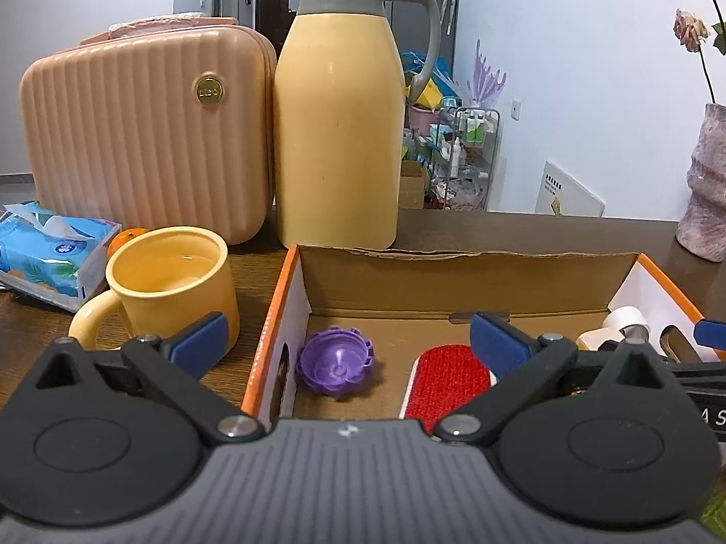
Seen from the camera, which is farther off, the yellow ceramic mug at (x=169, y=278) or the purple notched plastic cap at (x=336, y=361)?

It's the yellow ceramic mug.

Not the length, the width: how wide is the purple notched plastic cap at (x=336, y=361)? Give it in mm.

The purple notched plastic cap at (x=336, y=361): about 52 mm.

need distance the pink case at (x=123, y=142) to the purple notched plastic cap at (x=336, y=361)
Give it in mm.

Estimated: 296 mm.

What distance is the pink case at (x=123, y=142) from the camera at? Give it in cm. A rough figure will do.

It's 34 cm away.

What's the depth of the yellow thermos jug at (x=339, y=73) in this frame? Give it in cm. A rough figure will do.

That's 33 cm.

